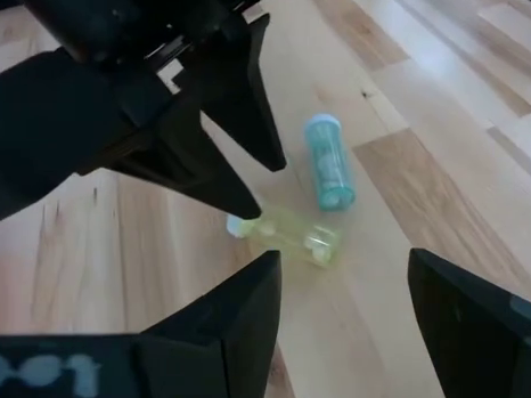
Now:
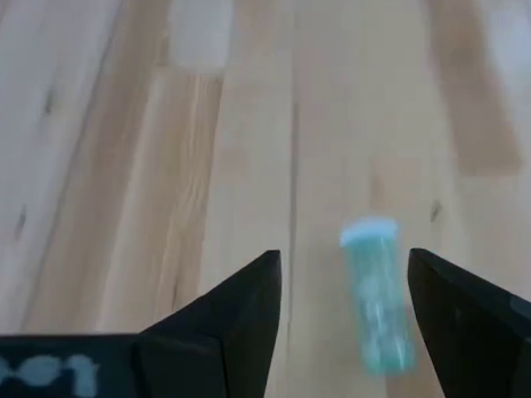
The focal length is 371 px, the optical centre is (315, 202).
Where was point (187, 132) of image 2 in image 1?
hidden
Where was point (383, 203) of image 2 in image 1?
[330, 103]
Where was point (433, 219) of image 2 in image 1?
[365, 99]
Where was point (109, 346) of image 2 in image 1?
on the gripper
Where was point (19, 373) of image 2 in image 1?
on the gripper
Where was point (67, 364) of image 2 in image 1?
on the gripper
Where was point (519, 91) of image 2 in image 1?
[393, 25]
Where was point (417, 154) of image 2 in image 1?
[342, 74]
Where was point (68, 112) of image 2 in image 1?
hidden
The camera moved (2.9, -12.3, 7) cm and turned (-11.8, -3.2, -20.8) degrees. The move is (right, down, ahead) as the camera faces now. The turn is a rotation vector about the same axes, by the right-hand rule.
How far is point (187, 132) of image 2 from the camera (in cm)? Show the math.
Same point in image 1: hidden, so can't triangulate
Depth ≈ 21.5 cm
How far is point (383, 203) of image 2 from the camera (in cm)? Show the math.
Same point in image 1: (330, 103)
Lens distortion: small
Corrected for the turn = (330, 103) rotated by (11.8, 3.2, 20.8) degrees = (404, 33)
Disparity in y = 33 - 203 = -170 px
Pixels from centre = 33 - 202 = -169 px
Depth = (focal length · move down - pixels from centre · move ahead) / disparity = (371 · (-12.3) - (-169) · 7) / (-170) = (-4563.3 - (-1183)) / (-170) = -3380.3 / (-170) = 19.9 cm
